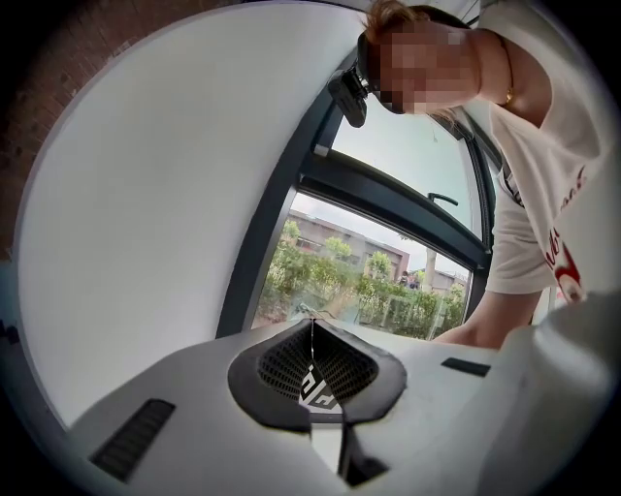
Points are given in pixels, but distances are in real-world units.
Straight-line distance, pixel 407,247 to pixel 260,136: 533 millimeters.
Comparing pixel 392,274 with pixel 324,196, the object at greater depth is pixel 392,274.
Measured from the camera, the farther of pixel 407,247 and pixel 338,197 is pixel 407,247.
